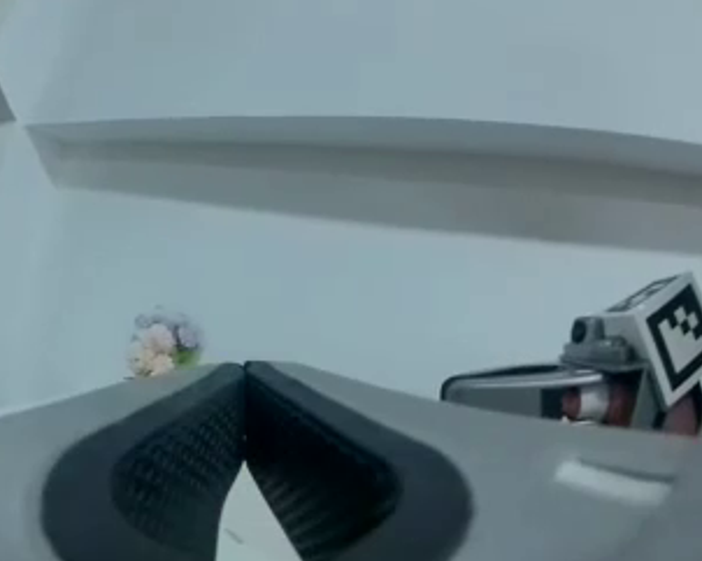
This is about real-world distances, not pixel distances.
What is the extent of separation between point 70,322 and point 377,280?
2.797 ft

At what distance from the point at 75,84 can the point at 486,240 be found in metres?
1.085

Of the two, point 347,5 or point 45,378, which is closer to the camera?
point 347,5

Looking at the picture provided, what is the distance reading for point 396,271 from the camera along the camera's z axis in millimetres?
696

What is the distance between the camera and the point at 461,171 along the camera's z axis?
2.231ft

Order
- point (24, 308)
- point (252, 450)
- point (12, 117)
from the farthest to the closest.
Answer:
point (24, 308) → point (12, 117) → point (252, 450)

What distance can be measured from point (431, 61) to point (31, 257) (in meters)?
1.219

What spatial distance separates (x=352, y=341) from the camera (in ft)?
2.313

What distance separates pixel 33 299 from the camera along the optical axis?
83.6 centimetres

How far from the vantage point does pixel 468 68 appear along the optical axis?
524 mm

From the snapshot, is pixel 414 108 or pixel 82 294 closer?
pixel 414 108

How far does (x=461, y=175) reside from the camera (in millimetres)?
679

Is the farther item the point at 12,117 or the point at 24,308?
the point at 24,308

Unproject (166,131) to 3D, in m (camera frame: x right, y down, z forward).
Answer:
(-0.418, -0.339, 0.678)

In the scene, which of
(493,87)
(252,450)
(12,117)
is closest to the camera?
(252,450)

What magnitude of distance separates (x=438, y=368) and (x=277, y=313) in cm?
32.7

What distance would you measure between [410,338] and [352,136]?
0.395 m

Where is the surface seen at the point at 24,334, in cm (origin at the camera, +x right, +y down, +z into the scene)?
(-101.4, 23.7, 83.1)

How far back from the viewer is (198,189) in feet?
2.499

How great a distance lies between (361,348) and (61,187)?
1021 millimetres

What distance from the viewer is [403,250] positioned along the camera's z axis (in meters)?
0.694

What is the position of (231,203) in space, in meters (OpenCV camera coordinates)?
(-0.267, -0.170, 0.748)

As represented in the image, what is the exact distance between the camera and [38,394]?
0.823m
